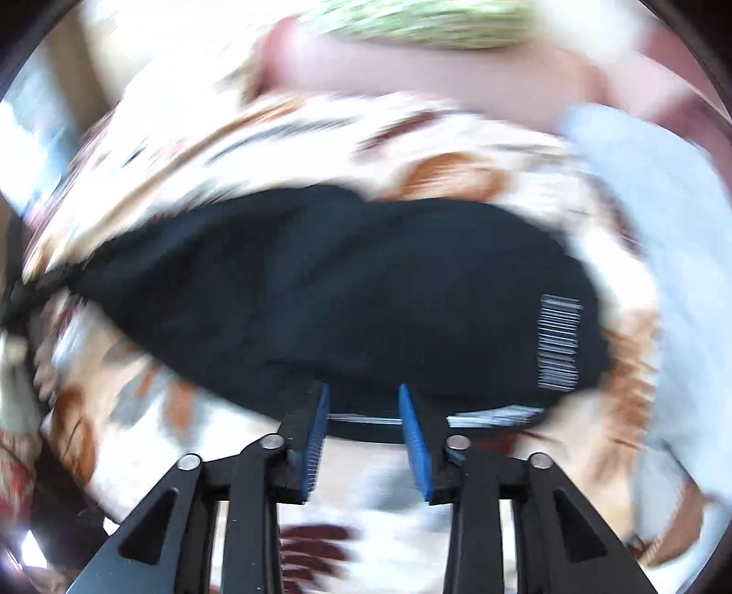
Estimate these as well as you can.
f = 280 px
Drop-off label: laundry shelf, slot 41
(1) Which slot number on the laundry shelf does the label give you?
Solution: The label gives slot 41.
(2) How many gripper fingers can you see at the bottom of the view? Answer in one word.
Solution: Two
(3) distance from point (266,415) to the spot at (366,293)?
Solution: 3.9 in
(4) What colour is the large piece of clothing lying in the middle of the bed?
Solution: Black with white stripes
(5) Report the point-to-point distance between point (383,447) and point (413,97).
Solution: They're about 21.1 in apart.
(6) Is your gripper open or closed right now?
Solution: My gripper is open.
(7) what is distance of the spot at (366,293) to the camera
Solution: The spot at (366,293) sits about 6.5 in away.
